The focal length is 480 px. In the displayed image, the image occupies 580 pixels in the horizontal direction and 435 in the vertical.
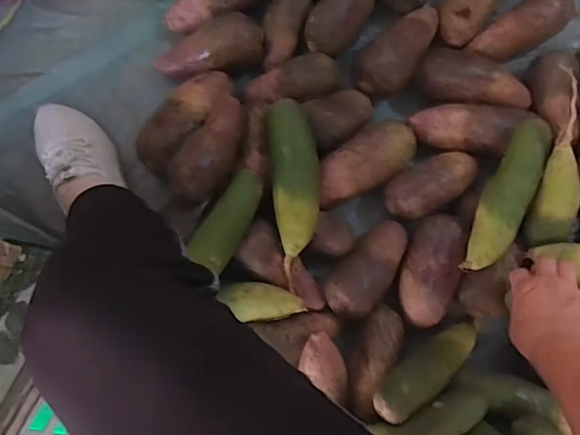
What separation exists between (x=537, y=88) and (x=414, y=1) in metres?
0.219

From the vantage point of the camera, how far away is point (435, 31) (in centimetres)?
70.2

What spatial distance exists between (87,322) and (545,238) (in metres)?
0.566

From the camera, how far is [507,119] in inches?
26.60

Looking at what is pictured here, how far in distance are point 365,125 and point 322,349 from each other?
301mm

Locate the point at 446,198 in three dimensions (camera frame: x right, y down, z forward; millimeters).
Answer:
(208, -26, 657)

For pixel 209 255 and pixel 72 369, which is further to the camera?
pixel 209 255

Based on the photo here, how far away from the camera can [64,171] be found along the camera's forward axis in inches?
22.41

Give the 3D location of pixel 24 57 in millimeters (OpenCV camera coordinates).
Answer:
(-385, -231, 680)

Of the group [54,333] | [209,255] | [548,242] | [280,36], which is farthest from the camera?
[280,36]

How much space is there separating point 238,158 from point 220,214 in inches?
3.28

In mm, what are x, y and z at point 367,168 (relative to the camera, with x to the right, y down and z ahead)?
(102, -64, 640)

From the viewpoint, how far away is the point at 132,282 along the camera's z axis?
29.4 centimetres

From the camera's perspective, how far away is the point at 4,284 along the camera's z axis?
0.379 m

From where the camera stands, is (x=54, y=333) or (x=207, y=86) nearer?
(x=54, y=333)

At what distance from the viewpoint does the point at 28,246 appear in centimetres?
39.7

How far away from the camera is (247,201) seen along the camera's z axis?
58.7 centimetres

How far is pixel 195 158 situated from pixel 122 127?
204 millimetres

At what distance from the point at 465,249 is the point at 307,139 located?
0.245 meters

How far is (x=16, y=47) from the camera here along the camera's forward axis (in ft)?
2.226

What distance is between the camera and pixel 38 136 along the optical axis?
2.063 ft

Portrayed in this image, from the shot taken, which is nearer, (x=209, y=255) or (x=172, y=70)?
(x=209, y=255)

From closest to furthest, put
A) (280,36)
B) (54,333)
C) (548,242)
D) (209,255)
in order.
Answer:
(54,333) → (209,255) → (548,242) → (280,36)
